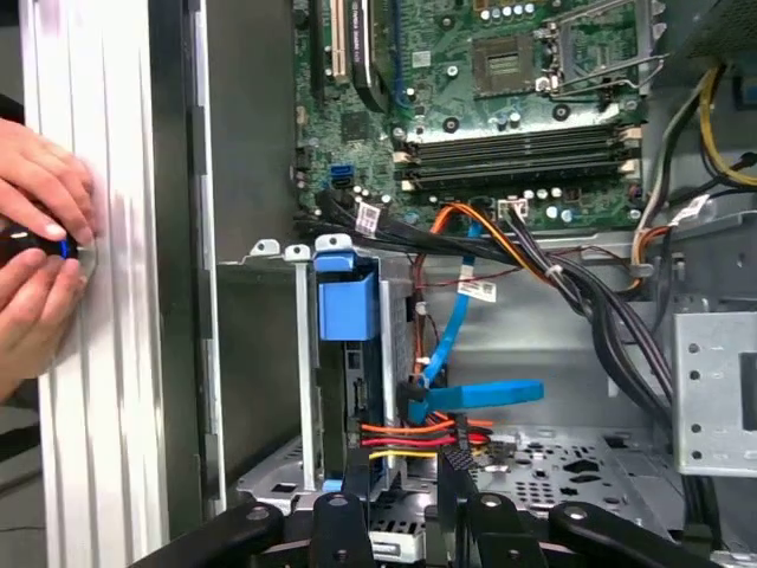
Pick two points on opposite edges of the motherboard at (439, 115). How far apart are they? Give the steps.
Real span ≈ 24.7 cm
Endpoints: (297, 115), (644, 115)
Apparent span = 644 − 297 = 347 px
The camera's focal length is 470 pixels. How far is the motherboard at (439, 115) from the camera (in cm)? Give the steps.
Distance from the camera = focal length × real span ÷ apparent span = 470 × 24.7 ÷ 347 = 33.5 cm
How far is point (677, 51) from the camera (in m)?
0.27
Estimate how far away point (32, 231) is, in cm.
38.7
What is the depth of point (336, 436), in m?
0.22
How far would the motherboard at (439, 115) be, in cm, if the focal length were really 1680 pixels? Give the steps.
Distance from the camera = focal length × real span ÷ apparent span = 1680 × 24.7 ÷ 347 = 119.6 cm
